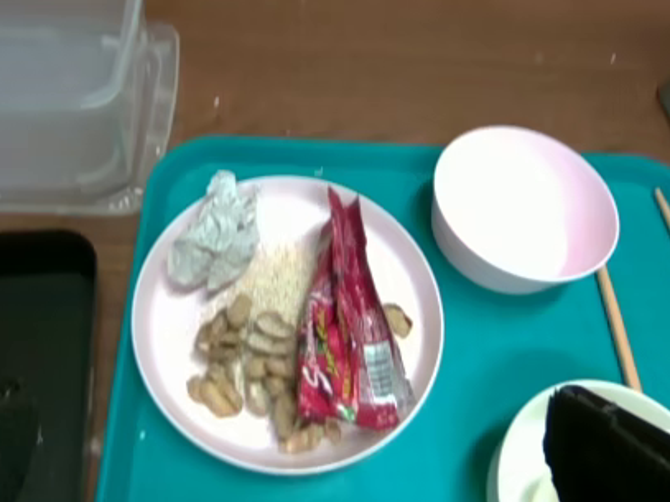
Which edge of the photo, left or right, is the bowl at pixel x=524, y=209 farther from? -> left
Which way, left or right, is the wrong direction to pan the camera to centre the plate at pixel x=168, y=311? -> right
